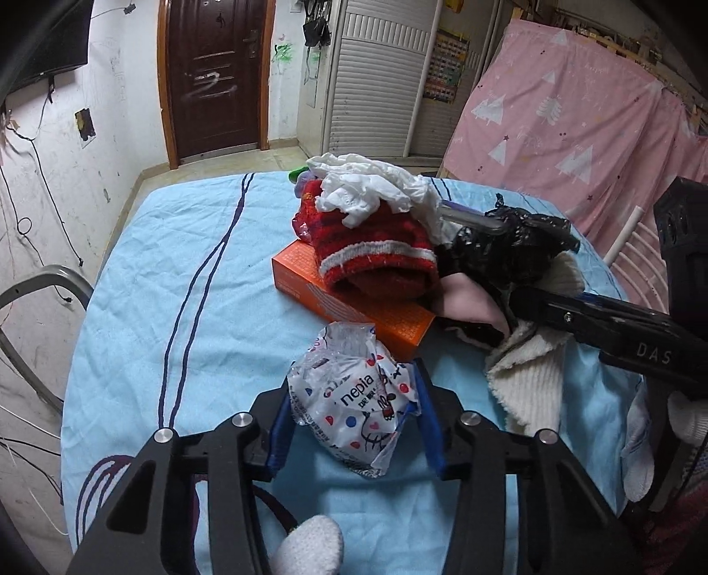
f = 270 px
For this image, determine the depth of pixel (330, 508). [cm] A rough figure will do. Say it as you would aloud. Eight centimetres
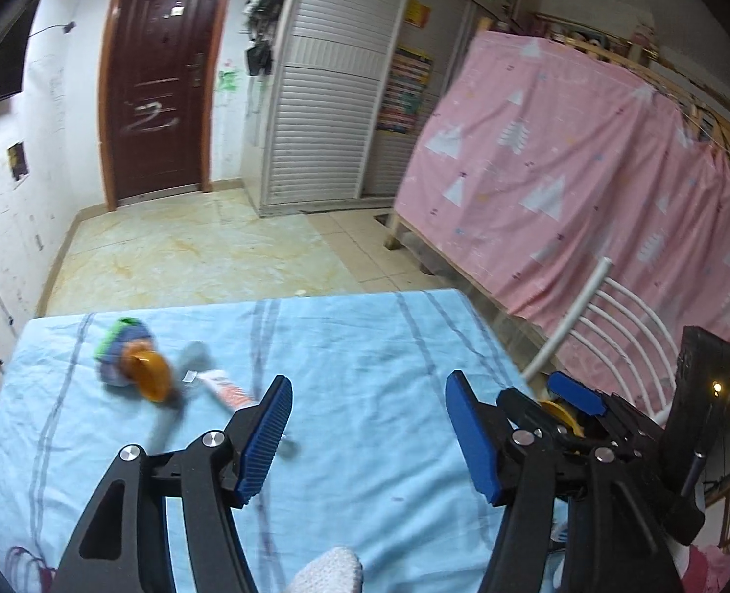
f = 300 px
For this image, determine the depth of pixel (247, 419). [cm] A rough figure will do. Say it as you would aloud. Eight centimetres
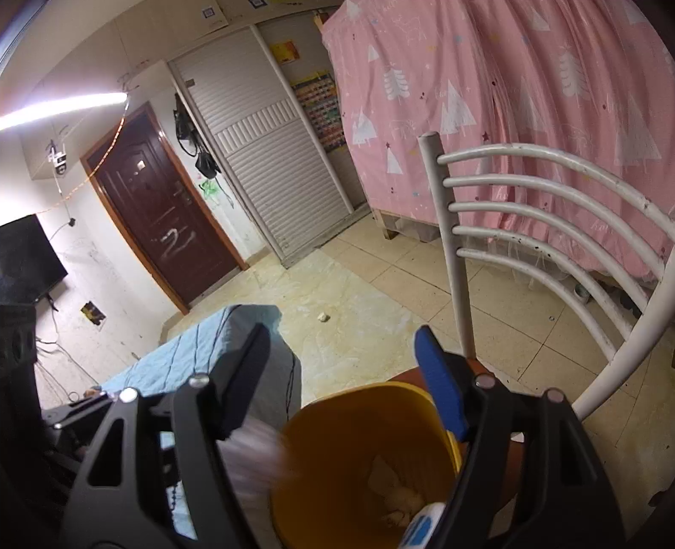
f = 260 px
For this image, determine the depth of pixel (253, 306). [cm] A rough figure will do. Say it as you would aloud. Forty-three centimetres
